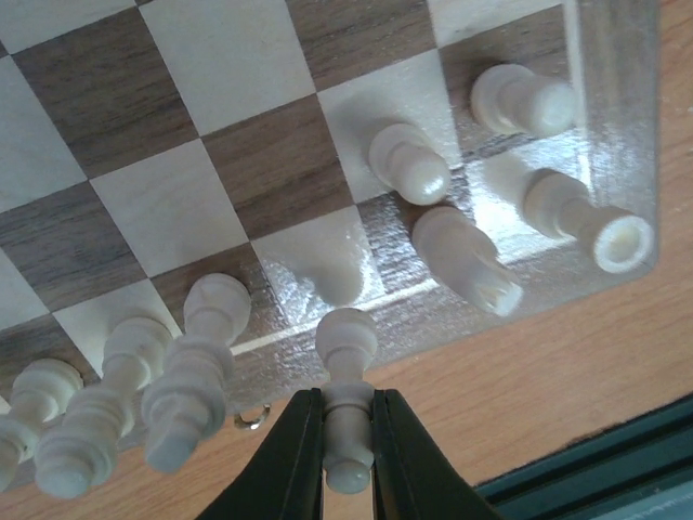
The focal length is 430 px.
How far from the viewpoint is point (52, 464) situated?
0.08 metres

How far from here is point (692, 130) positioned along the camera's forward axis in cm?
14.0

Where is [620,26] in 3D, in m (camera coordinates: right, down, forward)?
(0.067, -0.057, 0.101)

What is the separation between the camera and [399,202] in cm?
11.5

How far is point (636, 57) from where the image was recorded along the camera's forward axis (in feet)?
0.34

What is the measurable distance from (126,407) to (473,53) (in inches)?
4.61

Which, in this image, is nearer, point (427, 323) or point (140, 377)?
point (140, 377)

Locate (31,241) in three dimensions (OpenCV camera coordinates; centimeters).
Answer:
(-8.2, -0.5, 11.0)

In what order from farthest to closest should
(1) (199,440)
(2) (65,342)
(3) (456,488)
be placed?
(2) (65,342) → (1) (199,440) → (3) (456,488)

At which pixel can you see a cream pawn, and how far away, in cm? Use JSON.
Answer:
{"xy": [349, 434], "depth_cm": 8.0}

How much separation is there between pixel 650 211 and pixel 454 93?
71 mm

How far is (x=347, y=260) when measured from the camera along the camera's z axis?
0.397 ft

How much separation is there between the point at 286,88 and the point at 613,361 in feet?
0.56

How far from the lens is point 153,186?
0.352 feet

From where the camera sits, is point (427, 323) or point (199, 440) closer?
point (199, 440)

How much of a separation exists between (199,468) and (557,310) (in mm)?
163

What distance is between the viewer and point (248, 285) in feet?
0.40

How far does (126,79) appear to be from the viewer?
0.317 feet
